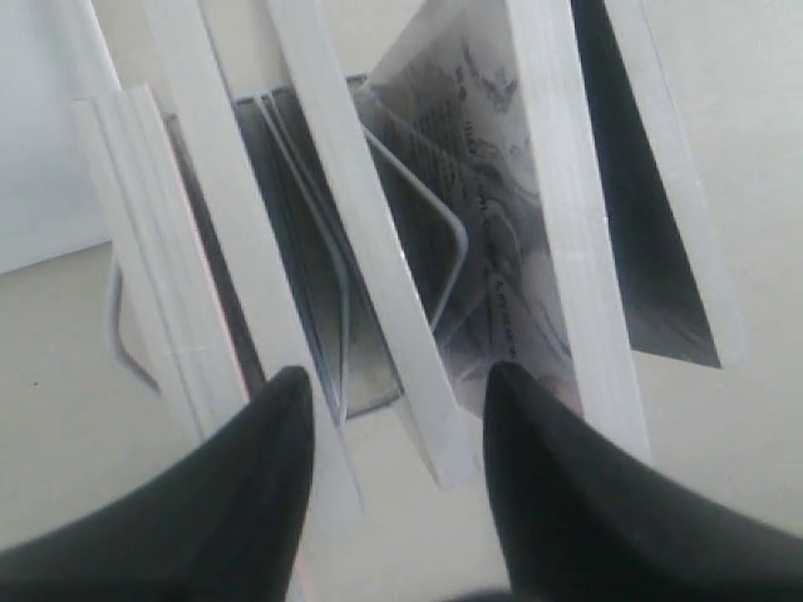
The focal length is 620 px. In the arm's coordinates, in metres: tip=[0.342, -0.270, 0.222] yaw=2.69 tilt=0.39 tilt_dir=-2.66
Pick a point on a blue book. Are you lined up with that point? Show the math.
Blue book: pixel (279, 201)
Spot straight below the gripper: (303, 310)
Offset right in the image ≈ -0.012 m
Offset up in the image ≈ 0.061 m
Image right, in the arm's axes = (cos(yaw), sin(yaw)) = (cos(2.69), sin(2.69)) = (-0.900, 0.436)
Image up, in the arm's axes = (-sin(yaw), cos(yaw)) = (-0.436, -0.900)
Move = offset right × image right + offset up × image up = -0.012 × (-0.900, 0.436) + 0.061 × (-0.436, -0.900) = (-0.016, -0.060) m
Goal = tip + move = (0.342, -0.270) + (-0.016, -0.060) = (0.326, -0.330) m
Distance to move = √((-0.016)² + (-0.060)²) = 0.062 m
Lined up (within 0.02 m)? 0.062 ≥ 0.02, so no
